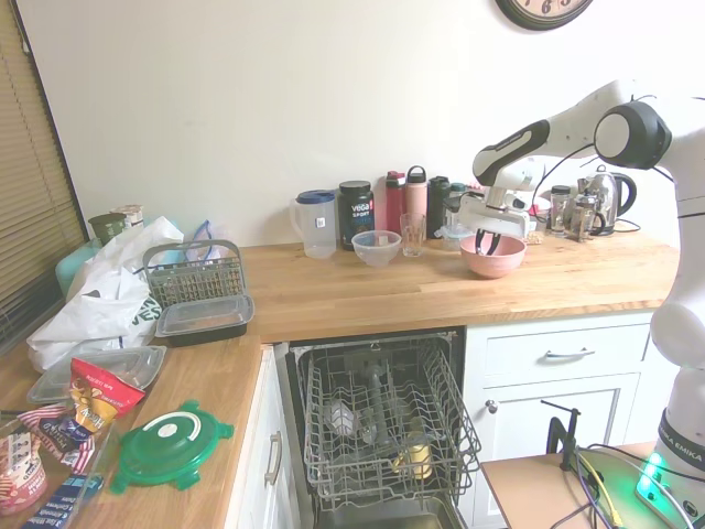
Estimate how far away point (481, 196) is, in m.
1.23
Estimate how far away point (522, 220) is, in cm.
118.2
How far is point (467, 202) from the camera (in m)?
1.24
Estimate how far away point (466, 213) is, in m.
1.25
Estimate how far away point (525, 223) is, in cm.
117.7
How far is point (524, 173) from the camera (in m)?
1.06
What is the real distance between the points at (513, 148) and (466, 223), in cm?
31.3
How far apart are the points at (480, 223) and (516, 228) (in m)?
0.10
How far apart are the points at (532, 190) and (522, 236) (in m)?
0.14
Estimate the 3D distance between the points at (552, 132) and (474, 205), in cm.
36.0
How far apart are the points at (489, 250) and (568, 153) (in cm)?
39.7
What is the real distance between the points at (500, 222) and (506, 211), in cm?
3.4
